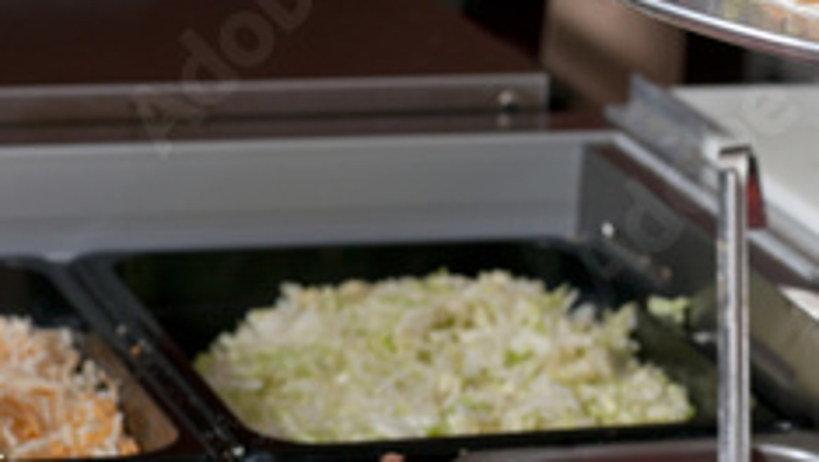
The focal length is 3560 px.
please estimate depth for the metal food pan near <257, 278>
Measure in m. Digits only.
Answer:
1.73
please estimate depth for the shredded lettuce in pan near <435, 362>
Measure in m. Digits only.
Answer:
1.67
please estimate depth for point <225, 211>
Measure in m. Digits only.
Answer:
1.74
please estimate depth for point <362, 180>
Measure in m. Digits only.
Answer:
1.78
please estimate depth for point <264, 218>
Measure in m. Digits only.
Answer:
1.75
